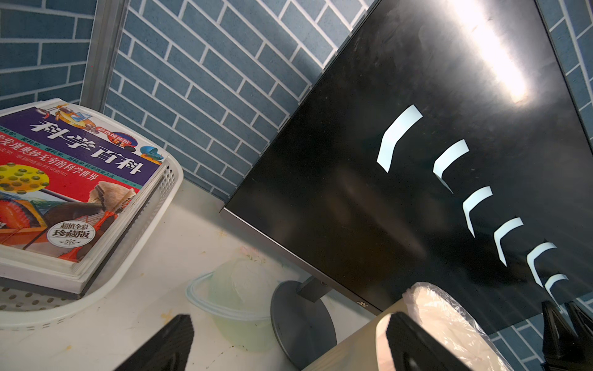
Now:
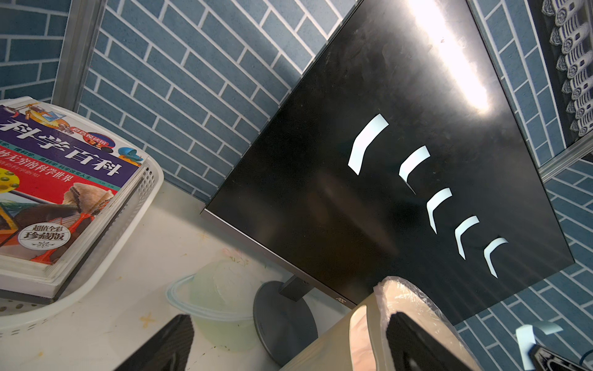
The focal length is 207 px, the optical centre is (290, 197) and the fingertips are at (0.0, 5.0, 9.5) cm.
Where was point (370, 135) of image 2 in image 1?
[401, 129]
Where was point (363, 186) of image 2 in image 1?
[392, 184]
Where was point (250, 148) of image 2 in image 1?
[270, 145]
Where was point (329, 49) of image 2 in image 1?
[358, 34]
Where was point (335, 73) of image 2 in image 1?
[364, 61]
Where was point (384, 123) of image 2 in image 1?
[418, 114]
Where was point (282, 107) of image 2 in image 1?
[304, 100]
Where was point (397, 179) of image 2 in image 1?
[431, 176]
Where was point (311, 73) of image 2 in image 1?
[337, 62]
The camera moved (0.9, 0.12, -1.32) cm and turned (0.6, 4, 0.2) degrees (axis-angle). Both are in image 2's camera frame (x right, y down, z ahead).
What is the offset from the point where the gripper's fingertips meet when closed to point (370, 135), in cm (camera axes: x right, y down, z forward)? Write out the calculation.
Same point in image 1: (401, 129)
Lens distortion: small
Corrected for the turn = (401, 129) rotated by (-0.6, -4, -0.2) degrees = (382, 133)
Shift in x = 382 − 370 = 12 px
Pixels from centre = 382 − 290 = 92 px
Depth = (focal length × move right − pixels from centre × move ahead) / shift = (207 × 0.9 − 92 × (-1.32)) / 12 = (186.3 − (-121.44)) / 12 = 307.74 / 12 = 25.6 cm
Right of the camera ≈ 9.9 cm
Down from the camera ≈ -7.1 cm
Offset = (right, down, depth) − fingertips = (9.9, -7.1, 25.6) − (0.0, 5.0, 9.5) = (9.9, -12.1, 16.1) cm
Between the fingers? no
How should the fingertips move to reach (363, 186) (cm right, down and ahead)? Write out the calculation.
Same point in image 1: (392, 184)
Lens distortion: small, but non-square pixels can throw off triangulation
Depth by eye ≈ 29.4 cm
Right of the camera ≈ 10.4 cm
Down from the camera ≈ -1.4 cm
Offset = (right, down, depth) − fingertips = (10.4, -1.4, 29.4) − (0.0, 5.0, 9.5) = (10.4, -6.4, 19.9) cm
Between the fingers? no
